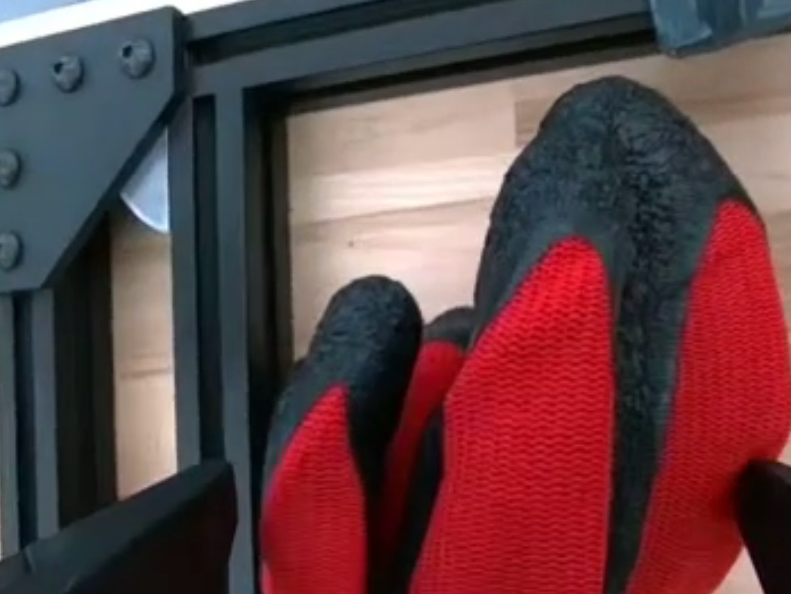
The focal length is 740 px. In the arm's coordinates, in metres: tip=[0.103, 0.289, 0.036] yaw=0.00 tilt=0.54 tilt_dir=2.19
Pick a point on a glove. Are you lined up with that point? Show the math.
Glove: pixel (499, 533)
Spot straight below the gripper: (495, 499)
Error right in the image ≈ 0.006 m
Error up in the image ≈ -0.003 m
Image right, in the arm's axes = (cos(yaw), sin(yaw)) = (cos(0.00), sin(0.00)) = (1.000, 0.000)
Image up, in the arm's axes = (-sin(yaw), cos(yaw)) = (0.000, 1.000)
Move = error right × image right + error up × image up = 0.006 × (1.000, 0.000) + (-0.003) × (0.000, 1.000) = (0.006, -0.003) m
Target = tip + move = (0.103, 0.289) + (0.006, -0.003) = (0.109, 0.286) m
Length of the move = √(0.006² + (-0.003)²) = 0.007 m
Lined up (within 0.02 m)? 0.007 < 0.02, so yes
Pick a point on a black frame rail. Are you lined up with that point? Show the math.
Black frame rail: pixel (434, 23)
Spot straight below the gripper: (495, 499)
Error right in the image ≈ -0.018 m
Error up in the image ≈ 0.092 m
Image right, in the arm's axes = (cos(yaw), sin(yaw)) = (cos(0.00), sin(0.00)) = (1.000, 0.000)
Image up, in the arm's axes = (-sin(yaw), cos(yaw)) = (0.000, 1.000)
Move = error right × image right + error up × image up = -0.018 × (1.000, 0.000) + 0.092 × (0.000, 1.000) = (-0.018, 0.092) m
Target = tip + move = (0.103, 0.289) + (-0.018, 0.092) = (0.085, 0.381) m
Length of the move = √((-0.018)² + 0.092²) = 0.094 m
Lined up (within 0.02 m)? 0.094 ≥ 0.02, so no
